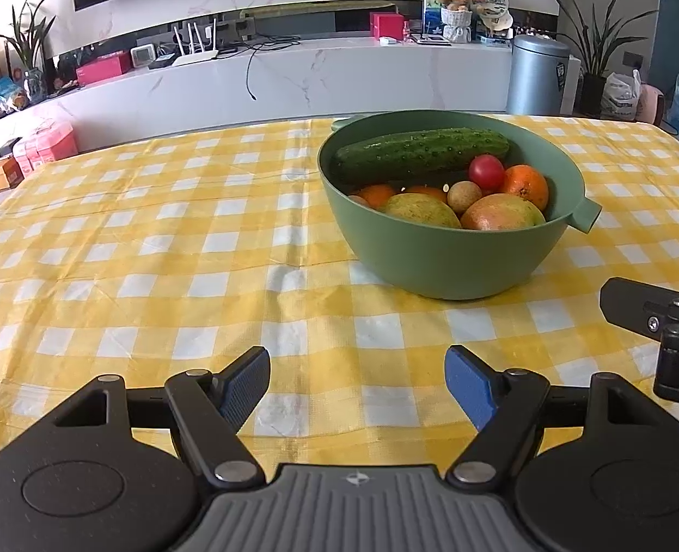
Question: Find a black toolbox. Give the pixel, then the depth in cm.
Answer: No black toolbox in view.

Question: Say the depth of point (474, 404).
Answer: ~11.2 centimetres.

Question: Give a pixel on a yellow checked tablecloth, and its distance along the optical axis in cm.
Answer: (136, 241), 35.3 centimetres

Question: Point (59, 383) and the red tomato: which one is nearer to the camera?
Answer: Point (59, 383).

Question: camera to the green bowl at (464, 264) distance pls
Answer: ~22.9 centimetres.

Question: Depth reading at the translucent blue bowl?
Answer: Not in frame.

